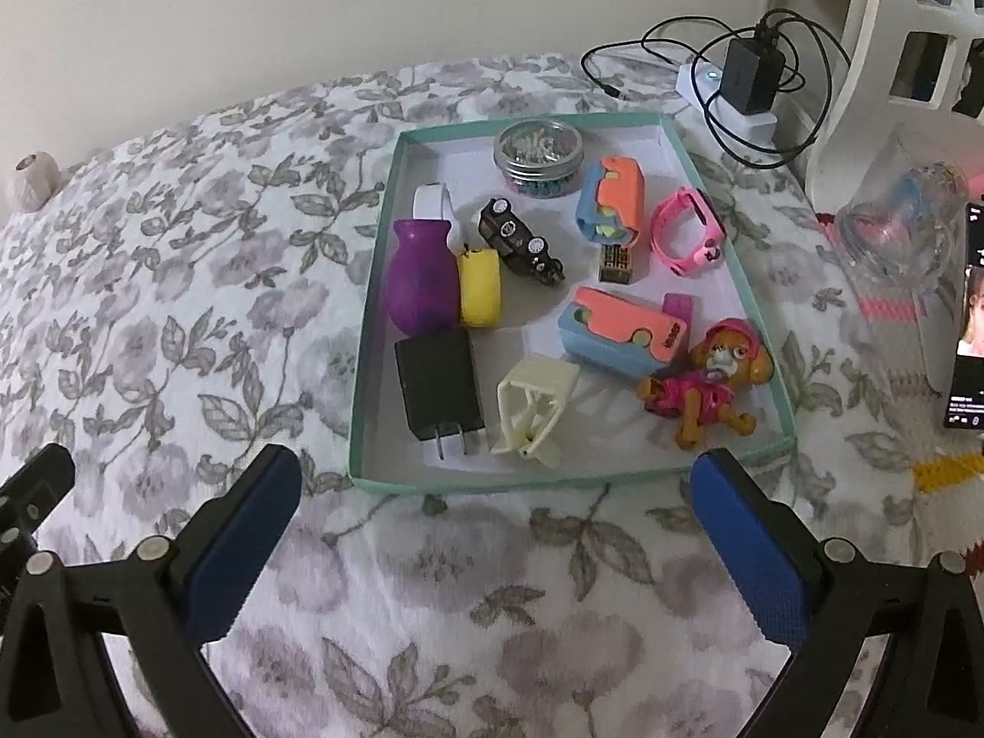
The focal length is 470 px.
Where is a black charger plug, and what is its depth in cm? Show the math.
Position in the image: (437, 385)
Endpoints: (430, 332), (447, 436)
Span in pixels = sqrt((447 - 430)**2 + (436 - 332)**2) = 105 px
Real span ~ 5.6 cm
Distance = focal length * real span / span in pixels = 470 * 5.6 / 105 = 25.1 cm
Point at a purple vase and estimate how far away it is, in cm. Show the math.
Position in the image: (419, 278)
Endpoints: (419, 219), (422, 334)
Span in pixels = sqrt((422 - 419)**2 + (334 - 219)**2) = 115 px
Real span ~ 6.5 cm
Distance = focal length * real span / span in pixels = 470 * 6.5 / 115 = 26.6 cm
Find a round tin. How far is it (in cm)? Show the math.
Position in the image: (540, 156)
Endpoints: (493, 155), (583, 160)
Span in pixels = sqrt((583 - 493)**2 + (160 - 155)**2) = 90 px
Real span ~ 6.7 cm
Distance = focal length * real span / span in pixels = 470 * 6.7 / 90 = 35.0 cm
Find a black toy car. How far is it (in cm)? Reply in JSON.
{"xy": [522, 246], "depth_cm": 28.8}
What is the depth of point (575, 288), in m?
0.301
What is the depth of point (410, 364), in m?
0.248
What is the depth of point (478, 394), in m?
0.247
